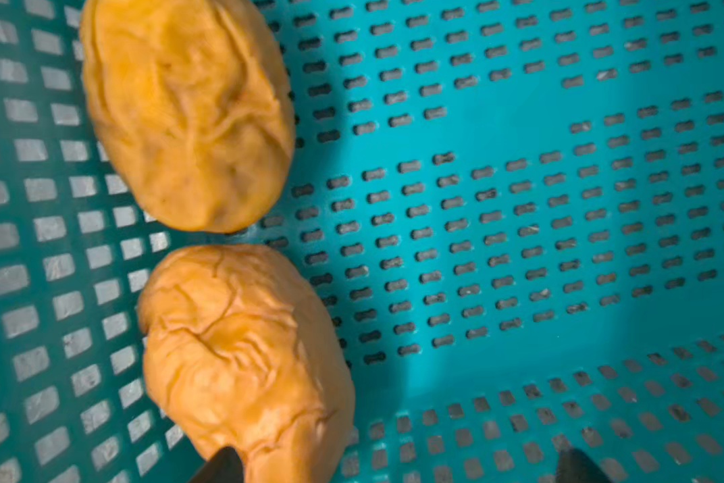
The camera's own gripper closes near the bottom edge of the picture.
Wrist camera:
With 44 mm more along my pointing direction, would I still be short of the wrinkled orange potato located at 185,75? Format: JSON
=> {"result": true}
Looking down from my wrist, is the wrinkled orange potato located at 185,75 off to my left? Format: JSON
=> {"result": true}
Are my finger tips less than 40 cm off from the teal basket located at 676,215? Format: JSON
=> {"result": true}
